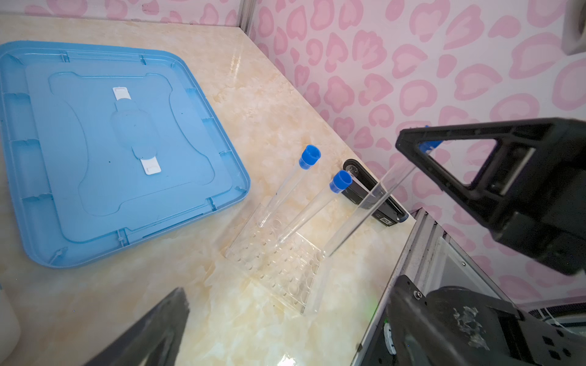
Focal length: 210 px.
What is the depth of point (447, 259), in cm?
44.9
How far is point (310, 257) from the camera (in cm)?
32.2
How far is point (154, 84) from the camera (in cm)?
36.4
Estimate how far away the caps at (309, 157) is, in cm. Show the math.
Physical span: about 2.3 cm
Endpoints: (303, 168), (316, 147)
Apparent span = sqrt((316 - 303)^2 + (168 - 147)^2) = 25 px
Depth = focal length * physical span / apparent span = 210 * 2.3 / 25 = 19.3 cm
